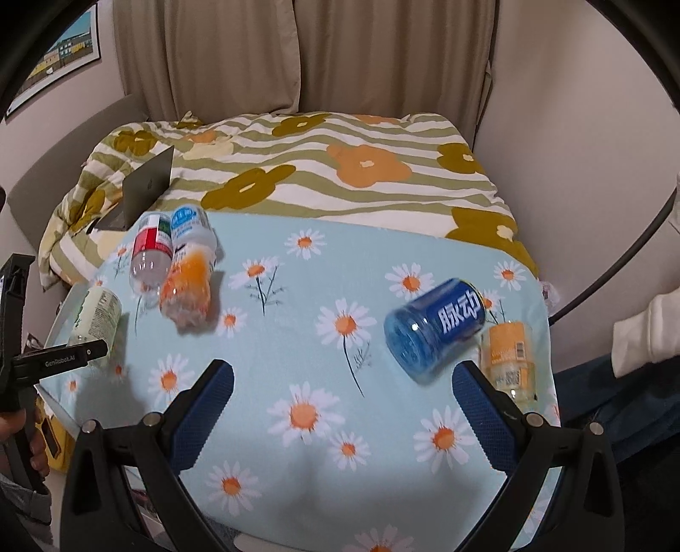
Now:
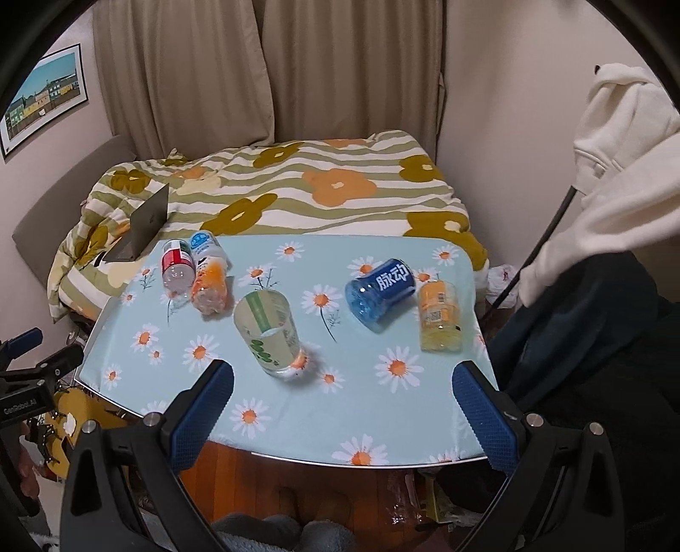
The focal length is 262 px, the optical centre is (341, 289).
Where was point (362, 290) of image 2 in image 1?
[415, 327]
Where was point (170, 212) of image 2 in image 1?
[173, 178]
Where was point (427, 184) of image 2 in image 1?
[469, 177]
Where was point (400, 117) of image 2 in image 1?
[437, 101]
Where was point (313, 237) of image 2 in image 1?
[337, 227]
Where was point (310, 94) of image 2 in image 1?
[343, 65]
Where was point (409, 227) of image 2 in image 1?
[454, 226]
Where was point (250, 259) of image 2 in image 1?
[249, 250]
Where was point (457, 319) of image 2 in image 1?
[534, 382]
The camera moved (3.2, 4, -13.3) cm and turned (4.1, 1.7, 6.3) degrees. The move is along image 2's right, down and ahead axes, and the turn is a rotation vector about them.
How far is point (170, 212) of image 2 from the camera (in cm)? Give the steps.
Match in image 1: (173, 178)
Lens distortion: too large to triangulate
Estimated depth ≈ 96.5 cm
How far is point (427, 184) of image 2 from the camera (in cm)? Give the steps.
Match in image 1: (469, 177)
Lens distortion: too large to triangulate
Estimated depth ≈ 93.3 cm
